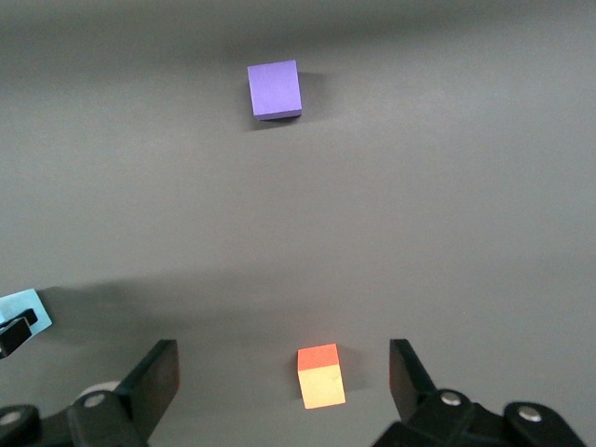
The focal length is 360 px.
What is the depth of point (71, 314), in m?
0.567
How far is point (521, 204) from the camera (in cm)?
53.1
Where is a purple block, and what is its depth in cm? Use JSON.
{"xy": [275, 90], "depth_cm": 45.4}
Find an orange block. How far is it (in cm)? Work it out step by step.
Pixel: (321, 377)
Edges: (298, 380), (341, 373)
Span in the image = sqrt((341 - 298)^2 + (380 - 373)^2) = 44 px
True span ≈ 6.3 cm
Depth = focal length * true span / span in the image = 360 * 6.3 / 44 = 51.5 cm
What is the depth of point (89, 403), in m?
0.105
